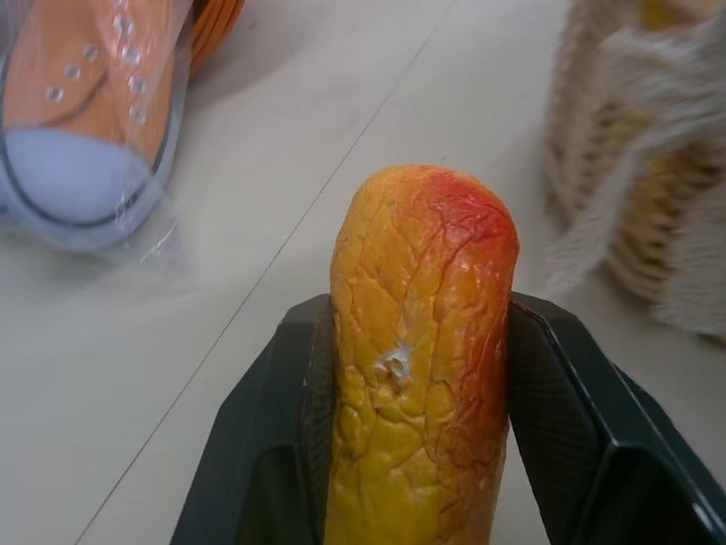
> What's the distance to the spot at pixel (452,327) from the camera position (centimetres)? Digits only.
7.4
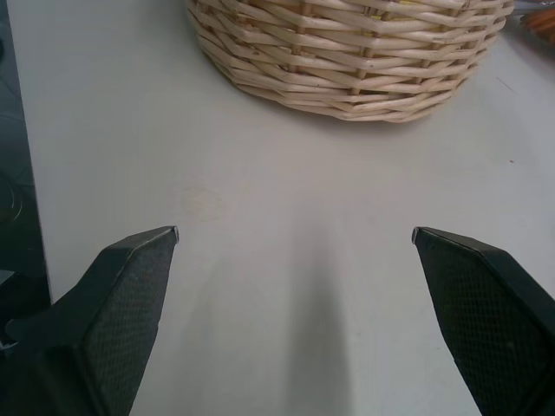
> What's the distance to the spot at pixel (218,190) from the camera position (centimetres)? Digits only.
16.2
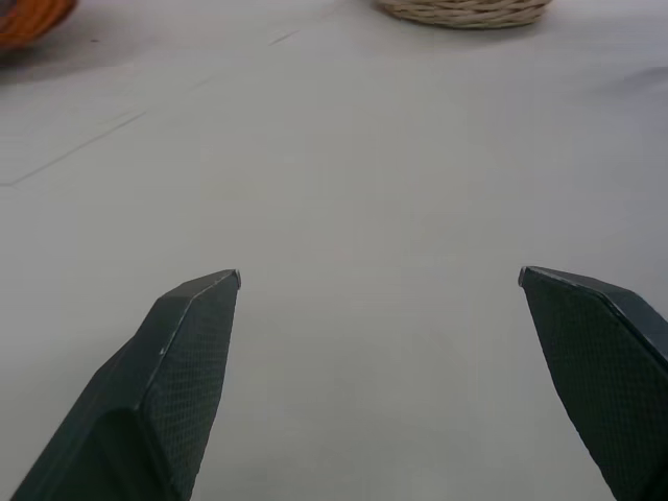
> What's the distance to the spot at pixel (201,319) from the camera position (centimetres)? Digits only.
7.5
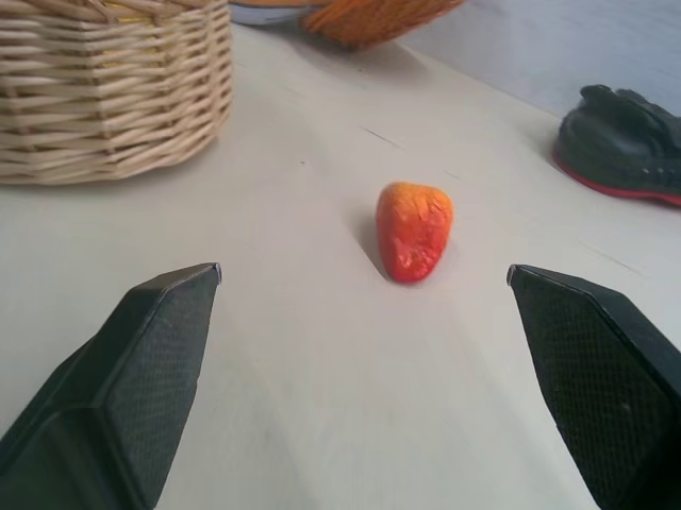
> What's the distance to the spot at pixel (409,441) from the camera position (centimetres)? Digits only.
17.6
